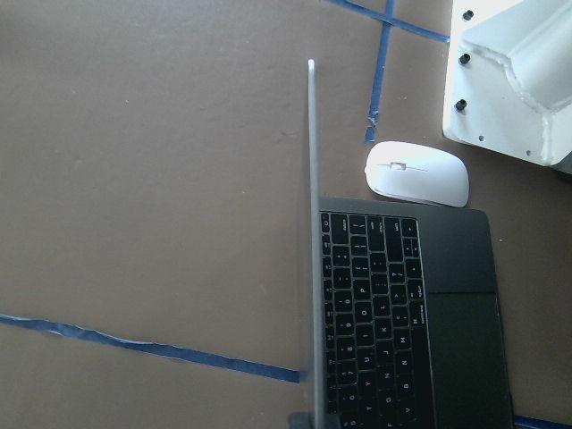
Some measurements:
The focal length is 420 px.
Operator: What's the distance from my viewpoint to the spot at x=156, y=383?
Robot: I'd estimate 33.8 centimetres.
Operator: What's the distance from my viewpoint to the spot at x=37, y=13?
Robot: I'd estimate 38.9 centimetres.
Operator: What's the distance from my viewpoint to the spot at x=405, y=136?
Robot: I'd estimate 44.4 centimetres.
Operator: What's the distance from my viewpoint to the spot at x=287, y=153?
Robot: I'd estimate 41.1 centimetres.
